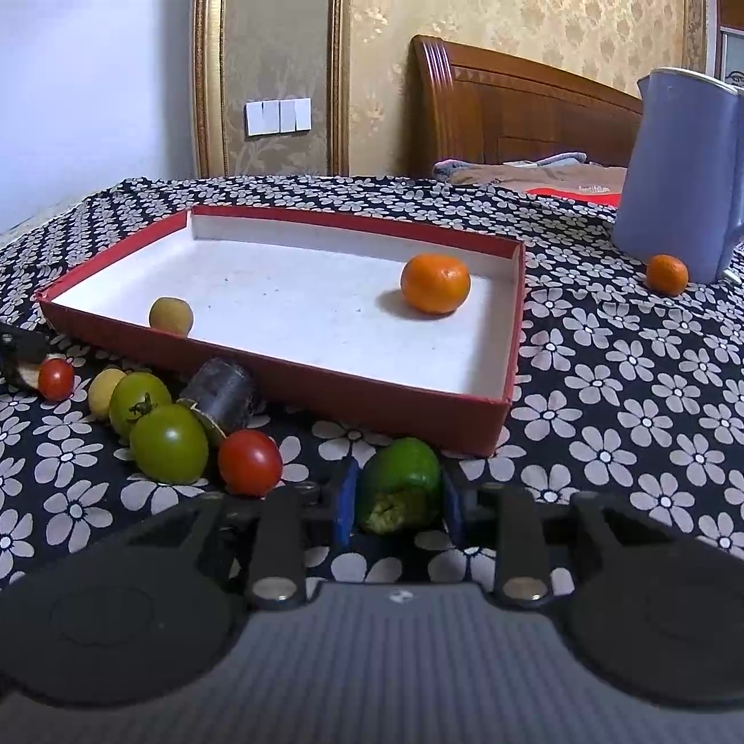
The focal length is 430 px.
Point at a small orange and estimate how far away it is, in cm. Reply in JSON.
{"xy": [667, 274], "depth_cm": 33.2}
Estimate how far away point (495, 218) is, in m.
0.482
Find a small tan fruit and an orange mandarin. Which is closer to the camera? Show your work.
Small tan fruit: pixel (170, 315), depth ≈ 22.9 cm
Orange mandarin: pixel (435, 284), depth ≈ 26.1 cm
Depths: 22.9 < 26.1
Closer to the camera: small tan fruit
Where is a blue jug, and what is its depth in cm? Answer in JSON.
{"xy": [693, 172], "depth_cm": 33.6}
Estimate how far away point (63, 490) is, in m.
0.140
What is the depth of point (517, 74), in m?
1.203
